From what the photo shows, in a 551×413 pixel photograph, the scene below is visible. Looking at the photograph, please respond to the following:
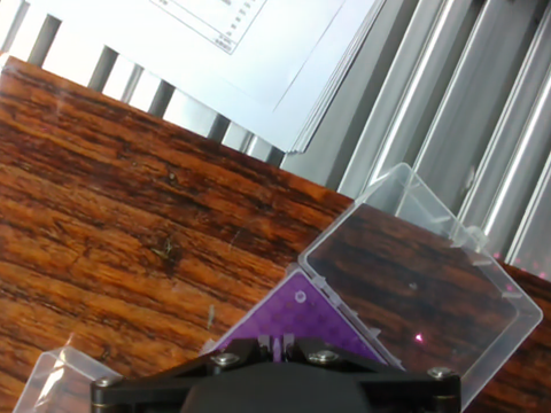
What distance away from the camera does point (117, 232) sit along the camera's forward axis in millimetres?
322

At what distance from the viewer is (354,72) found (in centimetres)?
32.7

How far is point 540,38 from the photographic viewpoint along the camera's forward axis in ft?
1.083

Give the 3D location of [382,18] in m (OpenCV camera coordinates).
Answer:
(0.068, -0.119, 0.327)

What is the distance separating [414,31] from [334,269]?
15.9 cm

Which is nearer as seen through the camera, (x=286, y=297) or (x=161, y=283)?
(x=286, y=297)

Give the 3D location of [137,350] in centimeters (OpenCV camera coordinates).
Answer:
(-8.5, 8.9, 32.3)

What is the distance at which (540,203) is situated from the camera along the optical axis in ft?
1.085

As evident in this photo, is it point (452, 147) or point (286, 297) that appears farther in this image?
point (452, 147)

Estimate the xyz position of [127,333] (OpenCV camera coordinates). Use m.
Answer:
(-0.091, 0.078, 0.323)

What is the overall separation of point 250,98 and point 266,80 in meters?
0.015

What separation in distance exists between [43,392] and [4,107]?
0.576 ft

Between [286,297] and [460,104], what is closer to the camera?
[286,297]

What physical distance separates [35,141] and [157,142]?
0.074 m

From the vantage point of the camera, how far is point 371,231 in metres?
0.324

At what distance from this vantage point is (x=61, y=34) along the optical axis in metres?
0.322

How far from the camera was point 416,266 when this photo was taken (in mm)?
325

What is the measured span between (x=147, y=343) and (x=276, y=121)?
15.9 centimetres

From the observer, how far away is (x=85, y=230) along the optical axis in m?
0.322

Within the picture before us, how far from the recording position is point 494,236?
0.330 m

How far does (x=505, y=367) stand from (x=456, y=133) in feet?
0.500
